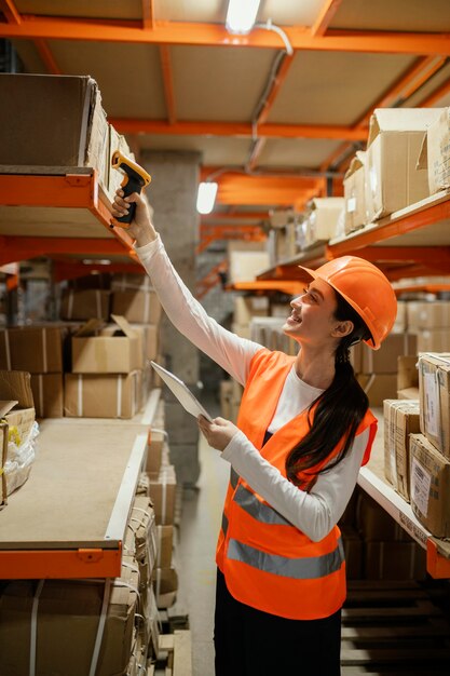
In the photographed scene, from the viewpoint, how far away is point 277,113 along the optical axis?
540cm

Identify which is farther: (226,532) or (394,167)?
(394,167)

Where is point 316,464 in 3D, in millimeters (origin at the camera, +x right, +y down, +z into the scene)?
(300, 414, 1804)

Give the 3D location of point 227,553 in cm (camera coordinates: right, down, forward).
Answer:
(1, 76, 195)

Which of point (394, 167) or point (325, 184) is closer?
point (394, 167)

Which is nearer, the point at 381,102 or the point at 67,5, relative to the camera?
the point at 67,5

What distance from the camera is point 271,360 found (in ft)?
7.27

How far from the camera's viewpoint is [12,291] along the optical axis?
238 inches

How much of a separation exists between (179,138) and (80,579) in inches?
213

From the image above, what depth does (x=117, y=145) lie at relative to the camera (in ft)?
8.80

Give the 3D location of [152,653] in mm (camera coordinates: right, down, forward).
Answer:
(-378, 1650, 2885)

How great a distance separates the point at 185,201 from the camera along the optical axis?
265 inches

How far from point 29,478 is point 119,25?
3.03 metres

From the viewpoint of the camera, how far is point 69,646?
6.08 ft

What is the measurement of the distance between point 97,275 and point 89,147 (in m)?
2.91

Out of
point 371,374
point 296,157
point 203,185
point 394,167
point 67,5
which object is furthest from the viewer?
point 296,157

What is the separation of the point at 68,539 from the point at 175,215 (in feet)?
17.8

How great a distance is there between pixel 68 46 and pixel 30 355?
7.96 feet

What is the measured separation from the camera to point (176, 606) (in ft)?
11.8

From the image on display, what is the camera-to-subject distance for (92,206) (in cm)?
197

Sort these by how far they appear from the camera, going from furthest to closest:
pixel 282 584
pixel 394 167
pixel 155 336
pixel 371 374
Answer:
pixel 155 336, pixel 371 374, pixel 394 167, pixel 282 584

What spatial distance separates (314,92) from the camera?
4863 mm

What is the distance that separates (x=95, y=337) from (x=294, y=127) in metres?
3.49
